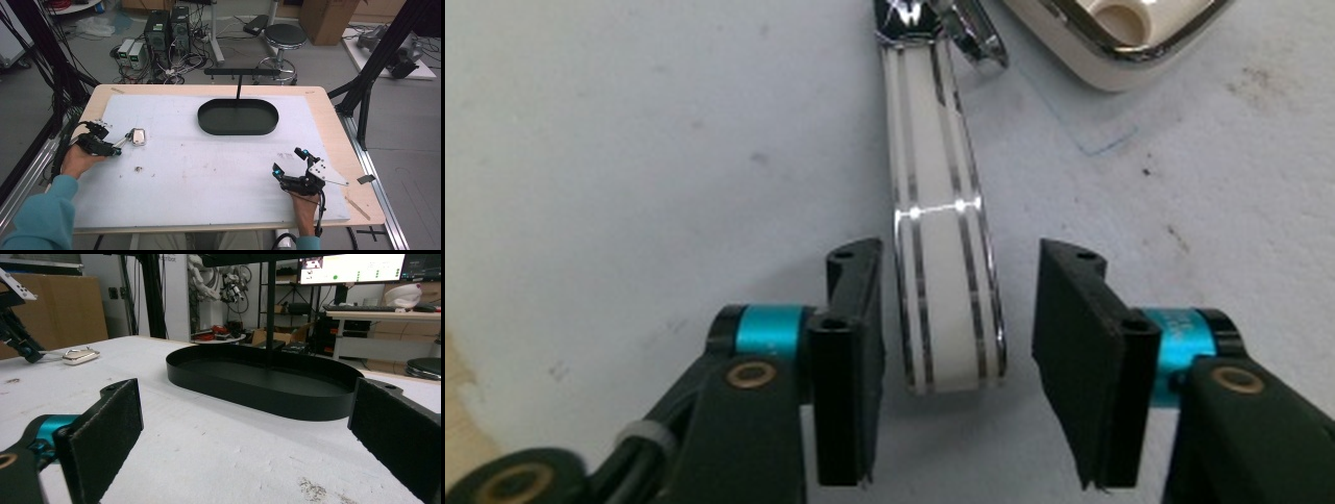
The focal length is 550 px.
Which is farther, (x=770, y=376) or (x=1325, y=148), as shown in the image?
(x=1325, y=148)

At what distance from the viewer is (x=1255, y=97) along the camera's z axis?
120mm

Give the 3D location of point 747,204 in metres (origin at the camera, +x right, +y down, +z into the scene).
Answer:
(-0.031, -0.011, 0.121)

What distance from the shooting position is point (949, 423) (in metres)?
0.111

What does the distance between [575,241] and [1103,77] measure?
119 mm

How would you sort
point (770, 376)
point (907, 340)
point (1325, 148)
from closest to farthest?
point (770, 376) → point (907, 340) → point (1325, 148)

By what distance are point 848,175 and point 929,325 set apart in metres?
0.042

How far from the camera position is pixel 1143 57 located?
0.108m

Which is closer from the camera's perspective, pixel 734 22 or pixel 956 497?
pixel 956 497

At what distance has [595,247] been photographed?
0.397 feet

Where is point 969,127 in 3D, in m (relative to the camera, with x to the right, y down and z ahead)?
(0.018, -0.028, 0.122)

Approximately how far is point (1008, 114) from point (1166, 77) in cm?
3.7

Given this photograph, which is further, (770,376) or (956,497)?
(956,497)

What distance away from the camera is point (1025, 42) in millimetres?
125

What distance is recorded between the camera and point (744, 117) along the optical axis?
0.125 meters

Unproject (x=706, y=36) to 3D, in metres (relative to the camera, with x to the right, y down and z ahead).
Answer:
(-0.043, -0.050, 0.129)

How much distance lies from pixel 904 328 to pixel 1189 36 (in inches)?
3.24

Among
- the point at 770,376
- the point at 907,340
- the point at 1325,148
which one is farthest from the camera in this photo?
the point at 1325,148

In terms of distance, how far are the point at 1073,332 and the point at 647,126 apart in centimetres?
10.2

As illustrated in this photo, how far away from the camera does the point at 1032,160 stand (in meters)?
0.120

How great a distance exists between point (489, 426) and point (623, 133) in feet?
0.225

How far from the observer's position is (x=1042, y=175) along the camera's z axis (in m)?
0.119

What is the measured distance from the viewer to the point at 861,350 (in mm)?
71
